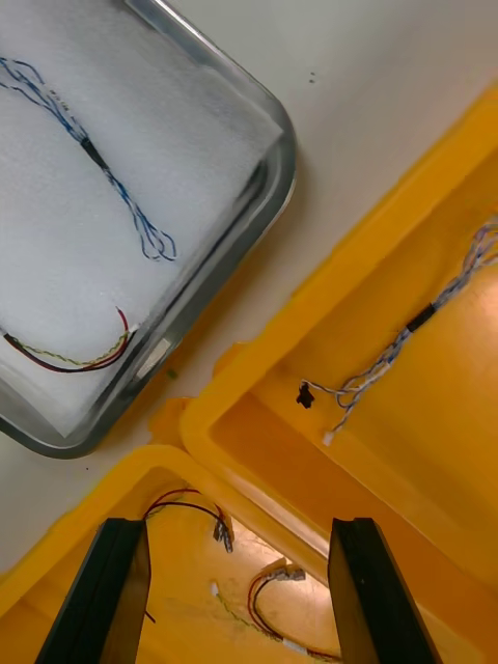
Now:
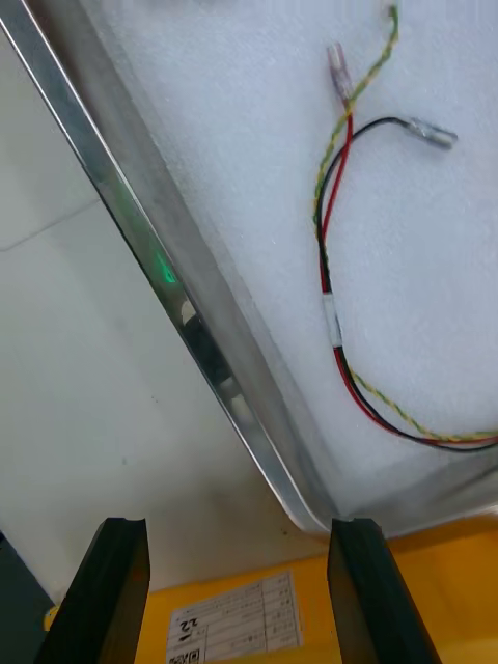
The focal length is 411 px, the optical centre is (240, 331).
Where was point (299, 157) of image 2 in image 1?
out of view
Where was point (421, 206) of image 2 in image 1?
out of view
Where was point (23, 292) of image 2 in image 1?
out of view
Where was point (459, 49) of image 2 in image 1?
out of view
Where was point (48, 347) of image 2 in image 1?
out of view
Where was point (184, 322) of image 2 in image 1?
out of view
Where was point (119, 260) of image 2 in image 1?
out of view
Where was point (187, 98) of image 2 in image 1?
out of view
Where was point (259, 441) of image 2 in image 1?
out of view
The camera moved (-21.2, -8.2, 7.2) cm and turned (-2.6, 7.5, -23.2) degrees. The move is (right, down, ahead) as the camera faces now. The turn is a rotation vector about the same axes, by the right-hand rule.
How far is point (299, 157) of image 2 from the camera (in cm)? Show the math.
Same point in image 1: out of view, so can't triangulate
Depth by eye ≈ 15.2 cm
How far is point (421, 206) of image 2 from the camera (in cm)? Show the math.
Same point in image 1: out of view, so can't triangulate
Depth by eye ≈ 15.3 cm
